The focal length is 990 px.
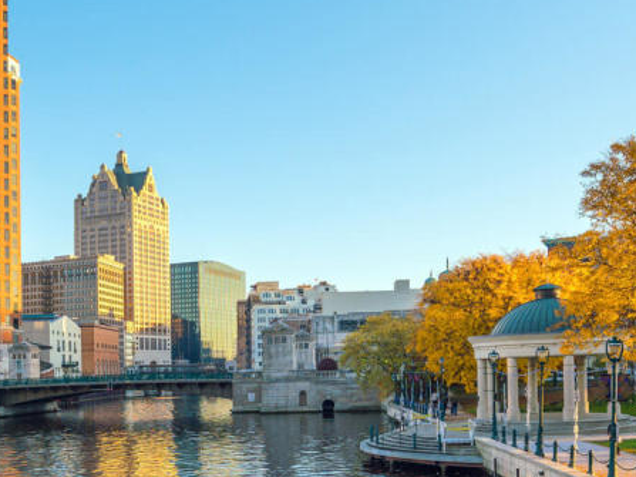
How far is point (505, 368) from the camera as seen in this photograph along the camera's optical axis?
7656cm

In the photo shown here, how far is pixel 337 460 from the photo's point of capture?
71.2m

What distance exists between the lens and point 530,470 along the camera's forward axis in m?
48.4

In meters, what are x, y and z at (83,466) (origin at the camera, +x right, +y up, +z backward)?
(-17.46, -16.79, -73.19)

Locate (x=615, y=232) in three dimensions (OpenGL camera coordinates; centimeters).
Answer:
(1500, 34, -5171)

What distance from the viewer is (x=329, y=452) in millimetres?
78085

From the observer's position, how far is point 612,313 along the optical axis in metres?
48.5

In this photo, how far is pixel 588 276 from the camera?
170ft

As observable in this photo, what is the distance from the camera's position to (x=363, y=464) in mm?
67000

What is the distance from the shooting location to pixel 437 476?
5977cm

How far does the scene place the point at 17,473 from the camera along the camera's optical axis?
68101 mm
